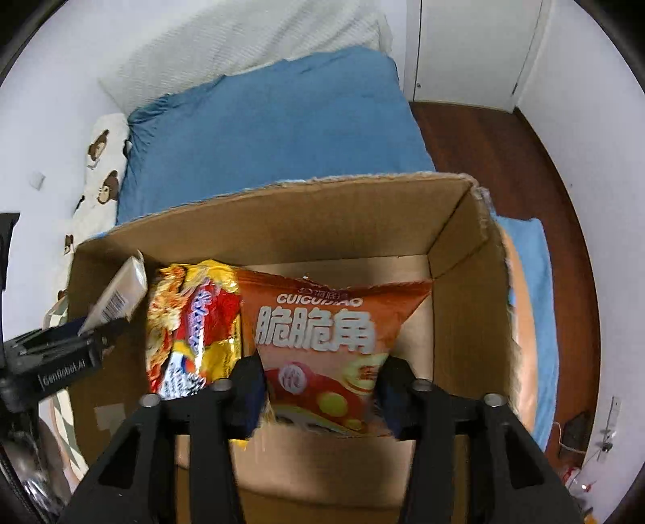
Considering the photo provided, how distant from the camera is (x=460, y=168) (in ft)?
3.465

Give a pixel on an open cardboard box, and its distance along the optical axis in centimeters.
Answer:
(306, 225), 13.8 centimeters

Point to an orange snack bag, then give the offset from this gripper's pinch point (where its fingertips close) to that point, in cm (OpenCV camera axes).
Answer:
(322, 334), offset (0.0, -1.4, -4.1)

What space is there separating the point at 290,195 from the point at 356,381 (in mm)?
83

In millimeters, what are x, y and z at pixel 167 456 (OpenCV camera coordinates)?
(-45, 54, 48)

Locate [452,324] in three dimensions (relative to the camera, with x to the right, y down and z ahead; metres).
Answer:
(0.080, 0.031, 0.133)

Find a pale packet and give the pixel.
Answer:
(121, 294)

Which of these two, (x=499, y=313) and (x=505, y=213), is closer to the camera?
(x=499, y=313)

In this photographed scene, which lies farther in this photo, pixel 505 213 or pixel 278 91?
pixel 505 213

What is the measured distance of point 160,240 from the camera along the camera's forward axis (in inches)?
5.89

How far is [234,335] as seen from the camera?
187mm

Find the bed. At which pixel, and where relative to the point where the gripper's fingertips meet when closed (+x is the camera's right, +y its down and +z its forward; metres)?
[274, 133], offset (-0.145, -0.474, 0.556)

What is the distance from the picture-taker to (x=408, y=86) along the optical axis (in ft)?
3.603

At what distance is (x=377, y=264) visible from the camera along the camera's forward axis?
0.188 metres

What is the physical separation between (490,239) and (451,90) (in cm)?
166.7

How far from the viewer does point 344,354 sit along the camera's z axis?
8.5 centimetres

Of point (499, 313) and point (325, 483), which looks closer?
point (499, 313)

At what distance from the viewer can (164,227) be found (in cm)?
13.3

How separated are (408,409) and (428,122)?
60.86 inches

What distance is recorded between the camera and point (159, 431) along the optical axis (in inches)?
1.97

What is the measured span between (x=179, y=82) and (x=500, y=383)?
1472 millimetres
